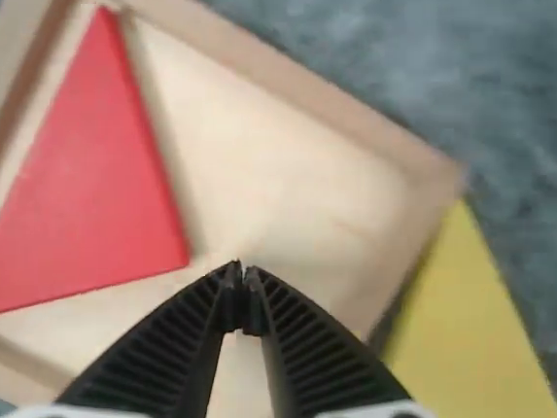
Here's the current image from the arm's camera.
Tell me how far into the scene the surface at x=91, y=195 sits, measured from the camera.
11.9cm or so.
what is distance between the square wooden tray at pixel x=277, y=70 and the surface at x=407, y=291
About 7.4cm.
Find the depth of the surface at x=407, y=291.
The depth is 13.3cm.
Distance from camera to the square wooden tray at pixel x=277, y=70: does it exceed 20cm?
Nope
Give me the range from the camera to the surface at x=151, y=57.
Estimated at 11.8cm.
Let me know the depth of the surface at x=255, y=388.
Looks like 13.6cm.
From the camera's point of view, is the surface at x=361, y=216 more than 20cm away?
Nope
